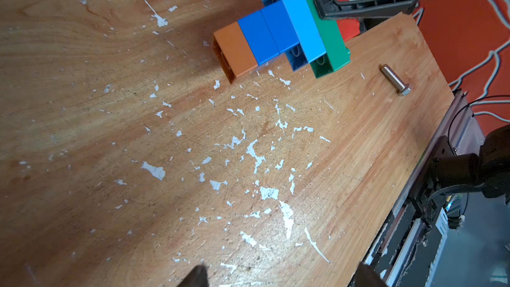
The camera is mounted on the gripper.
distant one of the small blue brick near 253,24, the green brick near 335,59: the green brick
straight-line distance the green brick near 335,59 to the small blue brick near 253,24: 7.9cm
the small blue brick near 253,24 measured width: 2.0cm
